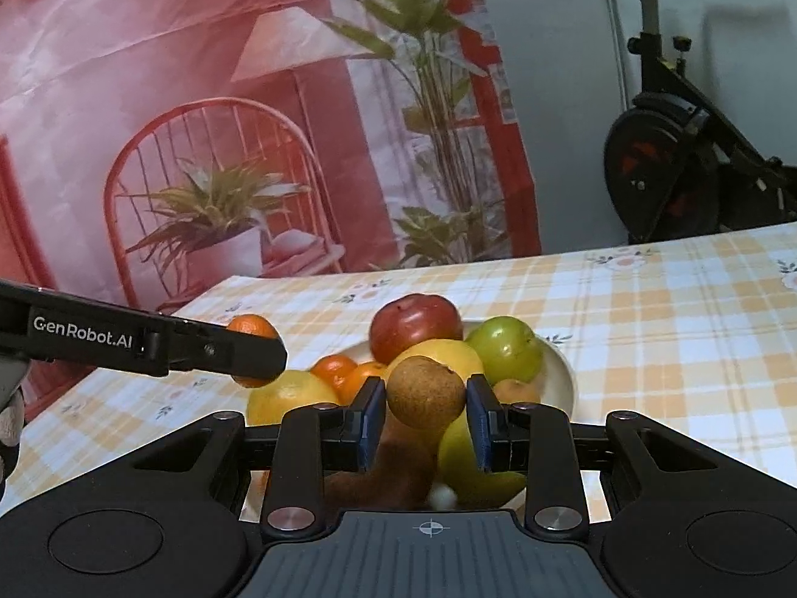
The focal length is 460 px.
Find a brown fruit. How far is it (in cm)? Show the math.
Position in the image: (426, 391)
Opposite edges: (409, 426), (440, 363)
Apparent size = sqrt((440 - 409)^2 + (426 - 363)^2) = 70 px
Real size: about 2.2 cm
Depth = focal length * real size / apparent size = 460 * 2.2 / 70 = 14.5 cm
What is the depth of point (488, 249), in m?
1.04
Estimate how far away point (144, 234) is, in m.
0.66
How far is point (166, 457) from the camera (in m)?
0.07
